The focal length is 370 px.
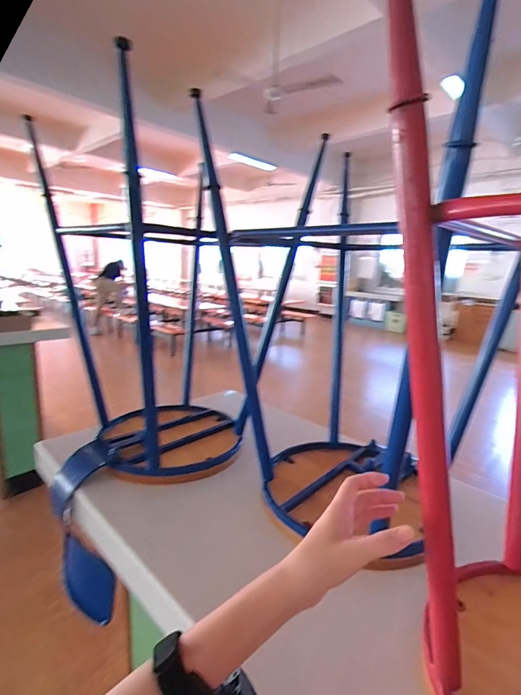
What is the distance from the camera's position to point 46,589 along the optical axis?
4.971 ft

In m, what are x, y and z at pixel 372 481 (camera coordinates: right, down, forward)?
(0.110, 0.132, 0.370)

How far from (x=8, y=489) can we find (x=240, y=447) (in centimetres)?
180.4

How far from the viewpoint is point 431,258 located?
286 mm

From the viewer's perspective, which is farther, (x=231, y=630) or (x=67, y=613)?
(x=67, y=613)

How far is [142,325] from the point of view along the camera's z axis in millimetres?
606

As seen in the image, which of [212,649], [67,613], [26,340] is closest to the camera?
[212,649]

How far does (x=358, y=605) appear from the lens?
0.470 m

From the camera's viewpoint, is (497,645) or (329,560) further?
(497,645)

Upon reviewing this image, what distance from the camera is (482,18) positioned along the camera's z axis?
0.986 ft

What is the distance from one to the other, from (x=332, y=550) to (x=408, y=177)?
0.297 m

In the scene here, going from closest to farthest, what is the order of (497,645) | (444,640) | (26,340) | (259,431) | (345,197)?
(444,640) → (497,645) → (259,431) → (345,197) → (26,340)

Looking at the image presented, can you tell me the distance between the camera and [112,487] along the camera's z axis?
0.694 meters

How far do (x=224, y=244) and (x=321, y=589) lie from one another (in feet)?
1.649

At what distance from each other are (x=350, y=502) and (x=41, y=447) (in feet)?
2.518

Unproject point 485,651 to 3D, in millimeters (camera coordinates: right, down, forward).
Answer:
(255, 344, 423)

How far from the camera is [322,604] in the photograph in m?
0.470

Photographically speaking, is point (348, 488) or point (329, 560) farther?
point (348, 488)

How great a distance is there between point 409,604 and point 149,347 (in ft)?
1.695

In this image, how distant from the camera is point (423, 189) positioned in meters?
0.276

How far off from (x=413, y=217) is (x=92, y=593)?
83.1 cm

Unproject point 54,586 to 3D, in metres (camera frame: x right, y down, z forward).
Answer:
(-0.835, 0.970, 1.517)

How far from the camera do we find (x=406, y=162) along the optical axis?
0.274 m
